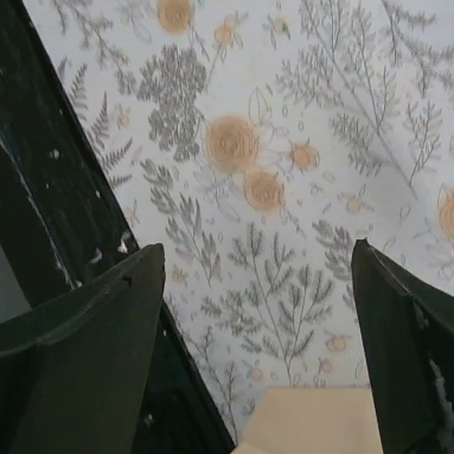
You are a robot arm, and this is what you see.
The gap from the gripper tips to the brown cardboard cup carrier is around 8 inches.
